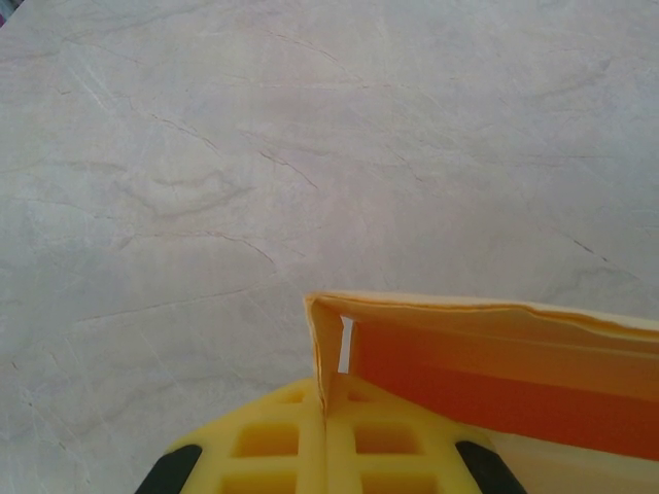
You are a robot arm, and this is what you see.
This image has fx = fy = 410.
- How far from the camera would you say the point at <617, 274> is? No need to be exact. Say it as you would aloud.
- eight inches
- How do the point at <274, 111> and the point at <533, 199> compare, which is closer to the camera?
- the point at <533, 199>
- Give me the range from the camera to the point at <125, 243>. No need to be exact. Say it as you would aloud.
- ten inches
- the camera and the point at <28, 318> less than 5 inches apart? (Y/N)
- N
